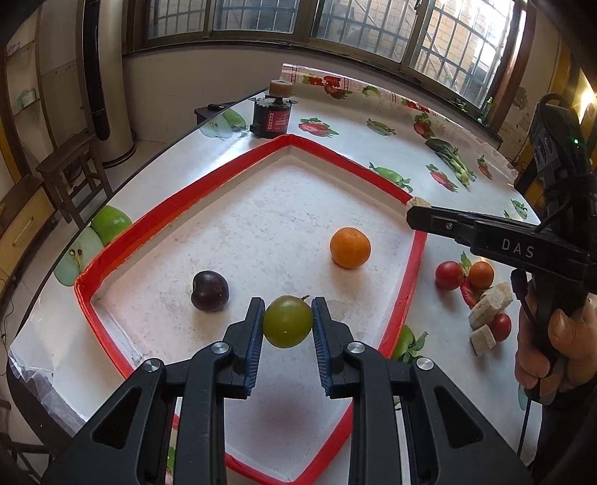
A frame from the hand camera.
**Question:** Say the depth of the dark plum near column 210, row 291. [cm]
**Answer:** 14 cm.

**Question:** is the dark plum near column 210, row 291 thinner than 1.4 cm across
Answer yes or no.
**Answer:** No.

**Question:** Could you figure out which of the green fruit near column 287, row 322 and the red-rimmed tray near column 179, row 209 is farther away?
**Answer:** The red-rimmed tray.

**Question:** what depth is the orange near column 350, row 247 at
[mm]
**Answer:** 180 mm.

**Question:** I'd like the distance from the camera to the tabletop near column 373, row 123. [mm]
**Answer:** 478 mm.

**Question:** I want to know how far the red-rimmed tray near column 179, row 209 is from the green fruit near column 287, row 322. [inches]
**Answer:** 6 in.

